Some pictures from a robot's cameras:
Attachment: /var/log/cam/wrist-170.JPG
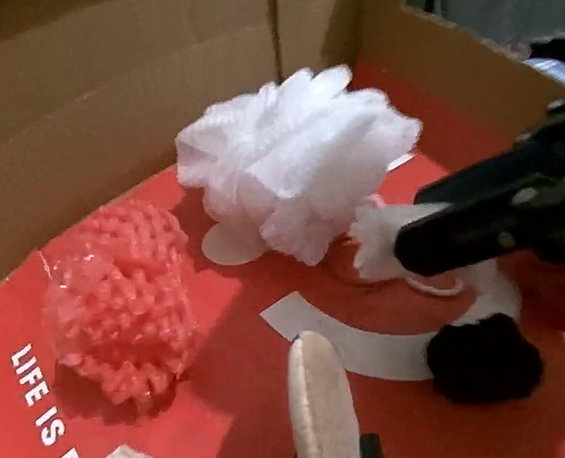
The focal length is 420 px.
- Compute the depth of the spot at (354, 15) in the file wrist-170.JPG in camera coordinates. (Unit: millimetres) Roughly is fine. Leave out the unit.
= 253
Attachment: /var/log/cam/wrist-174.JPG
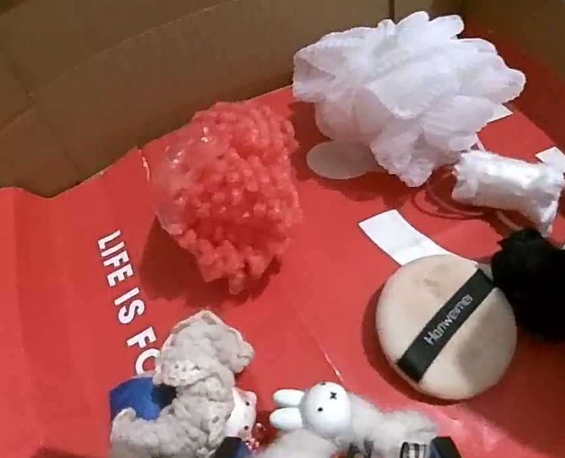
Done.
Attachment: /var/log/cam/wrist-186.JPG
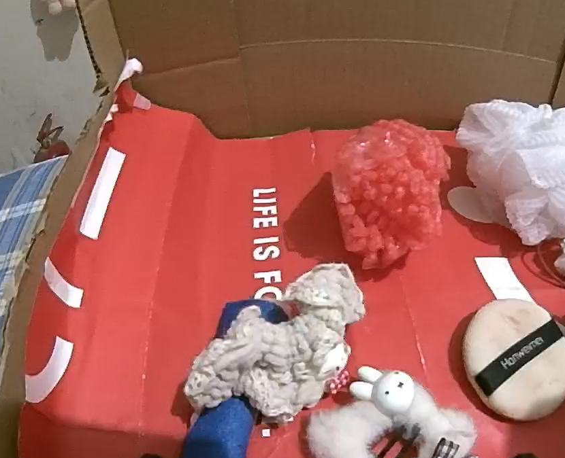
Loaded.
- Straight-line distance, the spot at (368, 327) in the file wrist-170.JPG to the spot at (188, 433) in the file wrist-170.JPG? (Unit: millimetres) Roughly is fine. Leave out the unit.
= 84
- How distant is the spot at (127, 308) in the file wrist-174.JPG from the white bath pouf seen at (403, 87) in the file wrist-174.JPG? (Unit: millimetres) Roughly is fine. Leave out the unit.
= 146
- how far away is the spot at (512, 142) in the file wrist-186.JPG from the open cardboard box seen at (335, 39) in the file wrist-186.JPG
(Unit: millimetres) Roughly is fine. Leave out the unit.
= 118
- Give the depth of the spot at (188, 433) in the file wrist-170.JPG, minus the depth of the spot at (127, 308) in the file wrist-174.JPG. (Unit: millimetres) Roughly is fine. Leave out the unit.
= -33
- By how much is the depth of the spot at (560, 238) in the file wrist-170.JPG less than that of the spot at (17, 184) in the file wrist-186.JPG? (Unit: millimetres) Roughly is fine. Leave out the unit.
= 223
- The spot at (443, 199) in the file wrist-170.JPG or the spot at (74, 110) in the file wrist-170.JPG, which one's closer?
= spot at (443, 199) in the file wrist-170.JPG
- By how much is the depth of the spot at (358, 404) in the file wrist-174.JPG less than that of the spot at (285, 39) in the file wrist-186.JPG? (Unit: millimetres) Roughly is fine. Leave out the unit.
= 124
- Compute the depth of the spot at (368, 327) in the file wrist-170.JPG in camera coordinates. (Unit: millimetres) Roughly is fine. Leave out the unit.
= 164
